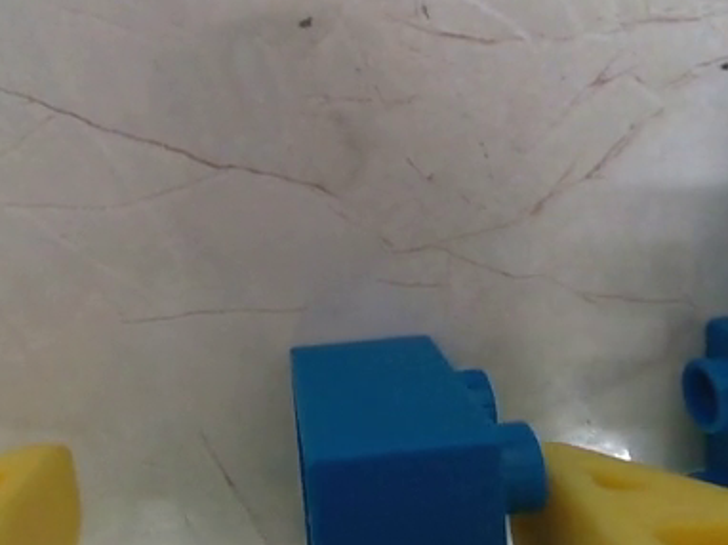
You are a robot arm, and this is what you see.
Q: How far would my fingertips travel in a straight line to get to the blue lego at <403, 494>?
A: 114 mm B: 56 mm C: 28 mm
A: C
